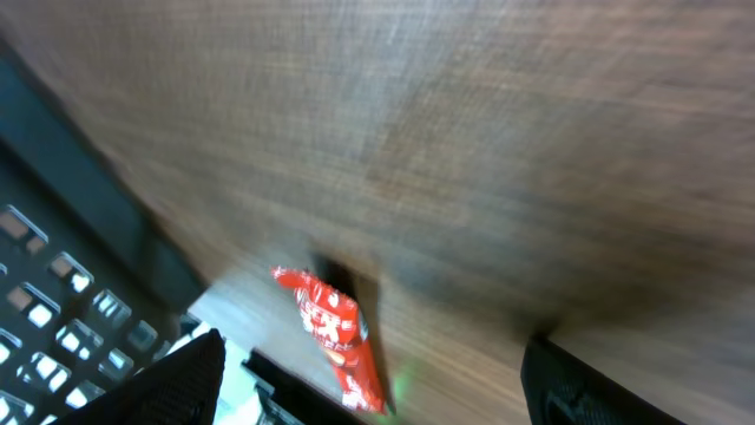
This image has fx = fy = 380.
The camera sees the red stick packet at a depth of 5.2 inches.
